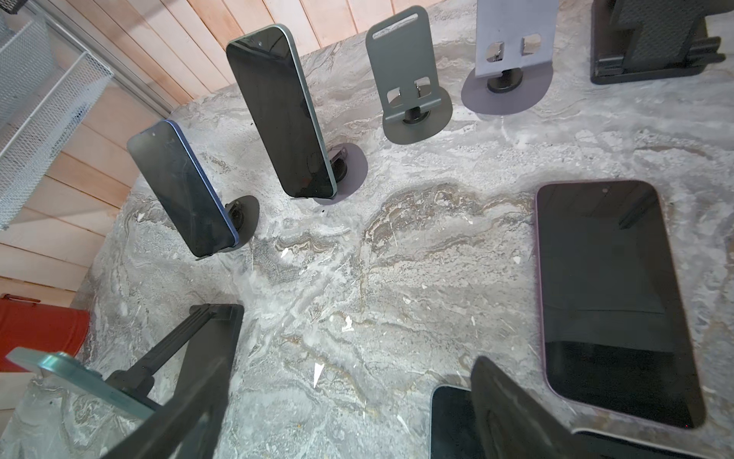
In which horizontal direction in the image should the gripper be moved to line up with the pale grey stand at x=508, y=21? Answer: right
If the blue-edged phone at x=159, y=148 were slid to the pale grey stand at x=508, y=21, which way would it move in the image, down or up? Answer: up
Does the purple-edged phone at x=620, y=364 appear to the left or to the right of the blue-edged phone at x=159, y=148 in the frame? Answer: right
